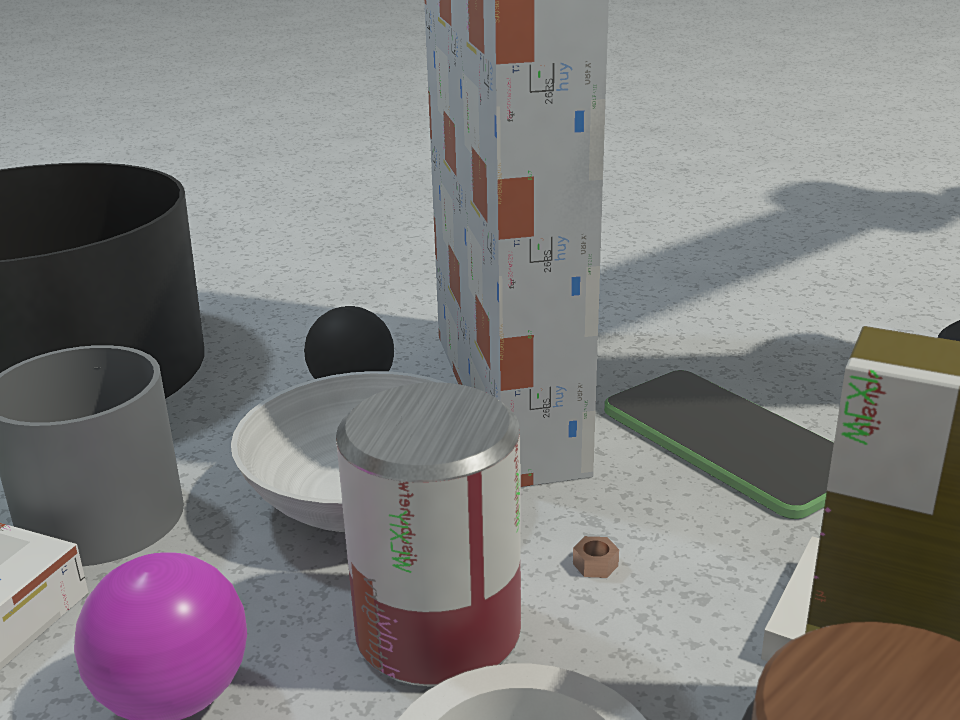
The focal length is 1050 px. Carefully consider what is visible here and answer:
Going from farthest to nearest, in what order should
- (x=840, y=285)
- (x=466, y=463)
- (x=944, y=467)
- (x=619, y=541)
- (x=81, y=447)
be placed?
1. (x=840, y=285)
2. (x=619, y=541)
3. (x=81, y=447)
4. (x=466, y=463)
5. (x=944, y=467)

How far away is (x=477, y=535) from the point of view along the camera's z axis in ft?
1.338

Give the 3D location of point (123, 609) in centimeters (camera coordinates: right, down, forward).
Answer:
(-13.5, 9.4, 39.6)

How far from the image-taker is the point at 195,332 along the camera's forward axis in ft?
2.295

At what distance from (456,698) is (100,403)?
28.0cm

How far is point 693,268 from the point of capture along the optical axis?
0.852 meters

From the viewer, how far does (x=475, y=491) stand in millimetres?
398

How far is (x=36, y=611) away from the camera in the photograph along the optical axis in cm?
46.9

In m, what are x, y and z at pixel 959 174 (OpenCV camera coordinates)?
(0.487, -0.188, 1.063)

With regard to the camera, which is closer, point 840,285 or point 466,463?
point 466,463

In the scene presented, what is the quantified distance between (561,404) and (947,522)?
0.243m

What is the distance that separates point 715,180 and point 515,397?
59.6 cm

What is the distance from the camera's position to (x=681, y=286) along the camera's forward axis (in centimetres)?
81.9

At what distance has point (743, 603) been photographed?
484mm

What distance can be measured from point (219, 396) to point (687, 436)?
29.7cm

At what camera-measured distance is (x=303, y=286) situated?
0.836 metres
